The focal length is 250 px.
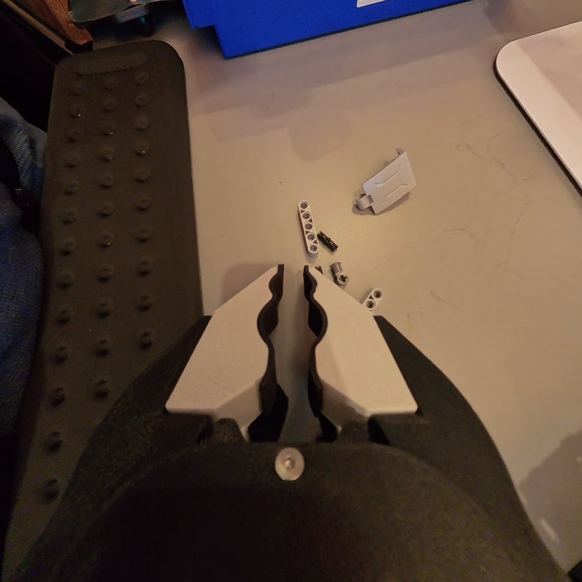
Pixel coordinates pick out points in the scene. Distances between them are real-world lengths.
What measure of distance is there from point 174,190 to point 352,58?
0.189m

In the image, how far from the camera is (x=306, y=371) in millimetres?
150

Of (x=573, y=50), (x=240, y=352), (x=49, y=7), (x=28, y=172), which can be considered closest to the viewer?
(x=240, y=352)

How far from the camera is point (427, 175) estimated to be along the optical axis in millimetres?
181

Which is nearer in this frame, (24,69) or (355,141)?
(355,141)

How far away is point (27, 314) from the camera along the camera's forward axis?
0.136 m

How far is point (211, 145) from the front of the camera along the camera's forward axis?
0.196 m

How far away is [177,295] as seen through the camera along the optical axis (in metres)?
0.148

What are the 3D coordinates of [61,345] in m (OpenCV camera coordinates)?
(-0.128, 0.030, 0.139)

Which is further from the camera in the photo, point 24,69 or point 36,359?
point 24,69

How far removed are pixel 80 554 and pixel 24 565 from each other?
5.64 inches

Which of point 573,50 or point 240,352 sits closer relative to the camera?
point 240,352

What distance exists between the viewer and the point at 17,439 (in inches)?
5.02

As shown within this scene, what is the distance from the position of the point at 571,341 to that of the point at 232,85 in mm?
303

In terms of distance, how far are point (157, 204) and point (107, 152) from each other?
0.187 feet

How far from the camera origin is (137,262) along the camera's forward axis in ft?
0.491

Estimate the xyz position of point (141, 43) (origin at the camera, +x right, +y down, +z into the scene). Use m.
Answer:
(-0.119, -0.196, 0.199)

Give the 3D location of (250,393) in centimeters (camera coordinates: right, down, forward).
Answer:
(-1.1, 2.8, 6.7)

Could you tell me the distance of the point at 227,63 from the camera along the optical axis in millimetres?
217

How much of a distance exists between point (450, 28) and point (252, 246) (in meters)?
0.260

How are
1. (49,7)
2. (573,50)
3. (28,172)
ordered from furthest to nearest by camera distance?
(49,7) → (573,50) → (28,172)

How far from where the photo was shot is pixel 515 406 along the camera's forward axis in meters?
0.140

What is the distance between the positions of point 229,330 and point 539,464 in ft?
0.587
